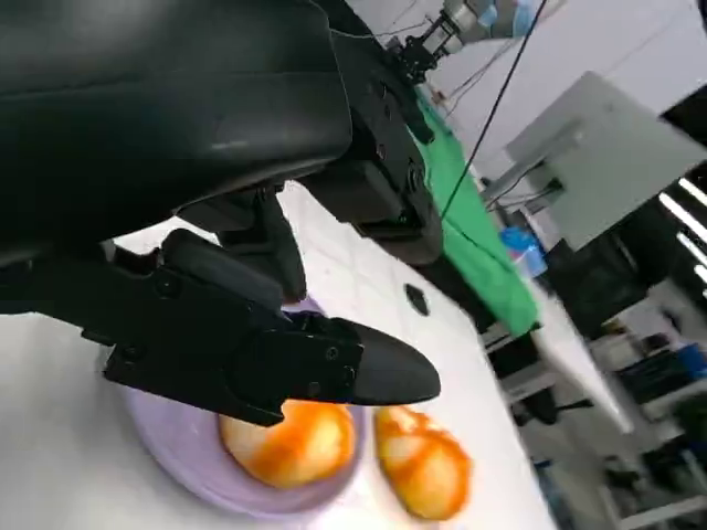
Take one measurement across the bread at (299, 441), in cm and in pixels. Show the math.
Actual span ≈ 7.6 cm
Edge pixels: (234, 458), (354, 427)
Apparent span = √((354 - 234)² + (458 - 427)²) = 124 px
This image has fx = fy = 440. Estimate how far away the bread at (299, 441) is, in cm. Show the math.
Depth = focal length × actual span / apparent span = 440 × 7.6 / 124 = 27.0 cm
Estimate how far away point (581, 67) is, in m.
1.691
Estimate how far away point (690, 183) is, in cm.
420.7
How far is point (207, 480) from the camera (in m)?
0.235
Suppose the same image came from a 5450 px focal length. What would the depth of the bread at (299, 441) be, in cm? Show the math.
Depth = focal length × actual span / apparent span = 5450 × 7.6 / 124 = 334.0 cm
